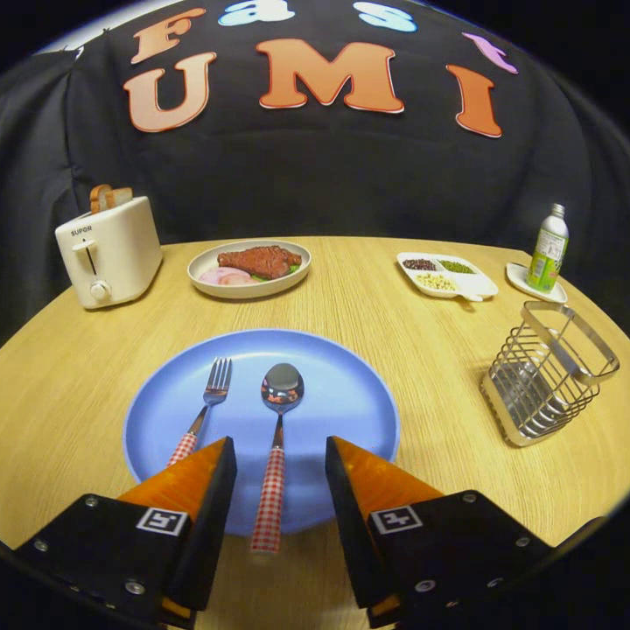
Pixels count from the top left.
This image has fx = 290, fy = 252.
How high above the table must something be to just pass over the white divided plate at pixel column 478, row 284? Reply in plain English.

The top of the white divided plate at pixel column 478, row 284 is 1.8 centimetres above the table.

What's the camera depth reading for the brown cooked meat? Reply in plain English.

The brown cooked meat sits 44.2 centimetres from the camera.

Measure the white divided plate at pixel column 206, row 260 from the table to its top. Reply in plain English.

As it sits, the white divided plate at pixel column 206, row 260 is 2.7 centimetres tall.

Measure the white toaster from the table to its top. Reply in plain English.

The white toaster rises 15.6 centimetres from the table.

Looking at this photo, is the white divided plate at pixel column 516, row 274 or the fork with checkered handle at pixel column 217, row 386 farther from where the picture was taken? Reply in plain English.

Of the white divided plate at pixel column 516, row 274 and the fork with checkered handle at pixel column 217, row 386, the one with the larger depth is the white divided plate.

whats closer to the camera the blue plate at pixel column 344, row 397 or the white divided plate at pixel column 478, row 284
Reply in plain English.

Between the blue plate at pixel column 344, row 397 and the white divided plate at pixel column 478, row 284, the one more in the foreground is the blue plate.

